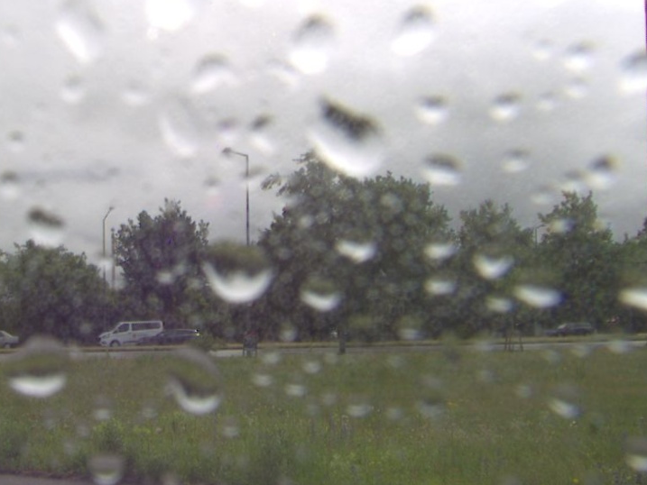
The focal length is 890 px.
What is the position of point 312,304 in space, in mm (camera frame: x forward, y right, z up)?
(77415, -1013, -5040)

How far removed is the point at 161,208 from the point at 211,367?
133 feet

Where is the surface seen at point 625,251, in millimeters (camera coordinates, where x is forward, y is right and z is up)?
(84579, 24987, -1069)

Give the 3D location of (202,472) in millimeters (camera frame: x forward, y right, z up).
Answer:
(7777, -1046, -1967)

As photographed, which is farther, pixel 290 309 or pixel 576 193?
pixel 576 193

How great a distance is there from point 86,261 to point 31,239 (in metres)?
4.38

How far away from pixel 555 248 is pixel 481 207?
835 cm

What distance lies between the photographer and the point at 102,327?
232ft

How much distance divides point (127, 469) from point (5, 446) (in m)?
1.61

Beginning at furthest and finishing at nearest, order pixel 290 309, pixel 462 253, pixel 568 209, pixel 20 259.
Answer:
pixel 568 209, pixel 462 253, pixel 290 309, pixel 20 259

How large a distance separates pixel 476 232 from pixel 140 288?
29.7m

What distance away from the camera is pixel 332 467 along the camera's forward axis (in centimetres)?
753

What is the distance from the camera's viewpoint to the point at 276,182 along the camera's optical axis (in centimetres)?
4671

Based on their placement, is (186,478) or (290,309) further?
(290,309)

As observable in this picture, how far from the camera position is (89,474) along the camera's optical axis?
785 centimetres

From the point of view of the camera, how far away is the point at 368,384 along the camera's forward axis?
22.9m

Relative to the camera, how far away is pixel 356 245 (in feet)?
145

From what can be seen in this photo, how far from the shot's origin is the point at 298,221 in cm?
4684

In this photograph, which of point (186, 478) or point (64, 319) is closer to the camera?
point (186, 478)

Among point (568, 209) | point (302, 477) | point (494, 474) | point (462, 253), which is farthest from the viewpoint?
point (568, 209)

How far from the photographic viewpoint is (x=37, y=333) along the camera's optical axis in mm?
68531

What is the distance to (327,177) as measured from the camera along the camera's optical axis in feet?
149

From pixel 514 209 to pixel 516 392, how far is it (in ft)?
207
